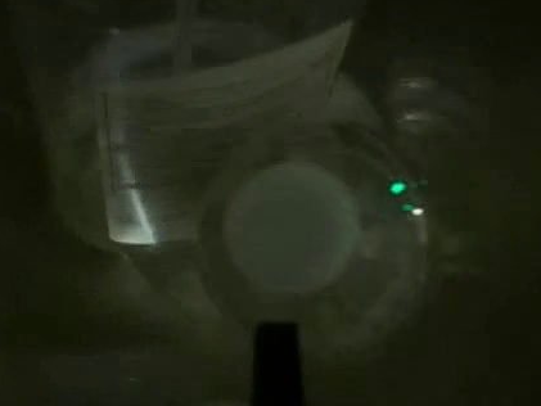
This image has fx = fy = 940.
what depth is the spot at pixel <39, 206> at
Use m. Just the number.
0.329
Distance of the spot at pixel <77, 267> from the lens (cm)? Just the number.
34.2
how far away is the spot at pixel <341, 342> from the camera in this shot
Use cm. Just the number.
36.7
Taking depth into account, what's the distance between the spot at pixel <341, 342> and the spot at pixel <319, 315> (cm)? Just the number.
1.4
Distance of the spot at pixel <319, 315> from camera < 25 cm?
no
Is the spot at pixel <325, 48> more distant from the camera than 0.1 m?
yes
